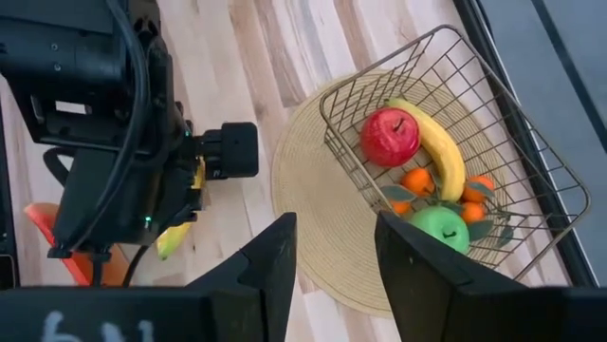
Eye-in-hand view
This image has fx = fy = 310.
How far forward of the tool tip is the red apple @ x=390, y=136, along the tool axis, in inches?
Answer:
12
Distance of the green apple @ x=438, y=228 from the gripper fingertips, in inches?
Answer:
13
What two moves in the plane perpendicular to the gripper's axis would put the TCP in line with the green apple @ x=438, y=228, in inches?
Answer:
right: 6, down: 6
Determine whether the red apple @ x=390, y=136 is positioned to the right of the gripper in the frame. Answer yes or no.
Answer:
Yes.
